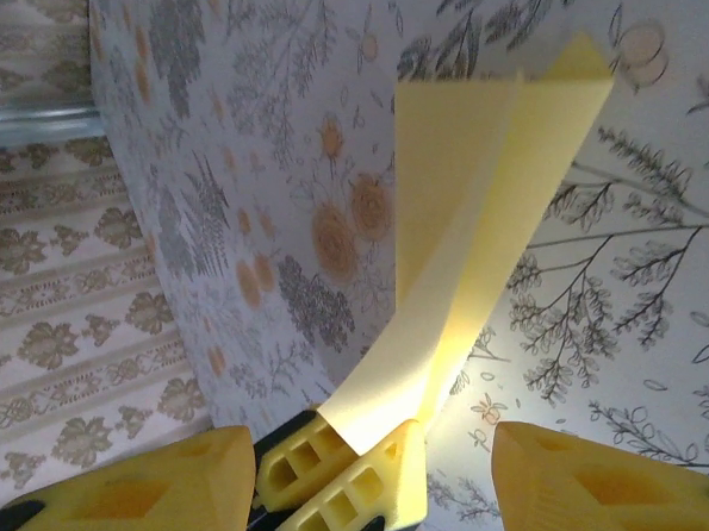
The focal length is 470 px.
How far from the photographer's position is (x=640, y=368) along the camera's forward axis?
123 millimetres

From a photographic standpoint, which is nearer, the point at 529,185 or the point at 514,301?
the point at 529,185

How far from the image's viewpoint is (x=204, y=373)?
0.61m

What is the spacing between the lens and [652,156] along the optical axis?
10.7 centimetres

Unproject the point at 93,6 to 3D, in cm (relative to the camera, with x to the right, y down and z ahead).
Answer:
(-29.1, -28.9, 52.5)

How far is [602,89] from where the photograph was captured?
11.0cm

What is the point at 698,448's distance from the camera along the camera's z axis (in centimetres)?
11.6

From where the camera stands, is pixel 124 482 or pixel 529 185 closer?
pixel 124 482

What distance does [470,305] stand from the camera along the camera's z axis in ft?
0.48

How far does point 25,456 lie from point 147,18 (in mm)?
572

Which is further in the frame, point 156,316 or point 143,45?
point 156,316

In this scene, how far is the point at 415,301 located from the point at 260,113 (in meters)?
0.17

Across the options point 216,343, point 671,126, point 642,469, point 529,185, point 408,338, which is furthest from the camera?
point 216,343

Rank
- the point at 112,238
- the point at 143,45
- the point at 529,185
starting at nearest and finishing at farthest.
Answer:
the point at 529,185, the point at 143,45, the point at 112,238

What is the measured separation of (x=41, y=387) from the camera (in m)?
0.64

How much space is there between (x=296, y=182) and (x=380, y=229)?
2.86 inches

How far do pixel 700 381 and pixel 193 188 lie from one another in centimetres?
38.5

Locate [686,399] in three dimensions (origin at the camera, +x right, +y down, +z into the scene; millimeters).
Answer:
(85, 34, 115)

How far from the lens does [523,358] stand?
0.514 ft

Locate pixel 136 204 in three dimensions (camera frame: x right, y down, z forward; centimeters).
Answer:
(-30.1, -8.5, 64.9)

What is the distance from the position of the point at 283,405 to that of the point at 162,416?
0.40 meters

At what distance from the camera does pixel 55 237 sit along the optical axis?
69.2cm

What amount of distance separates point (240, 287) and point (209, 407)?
13.20 inches
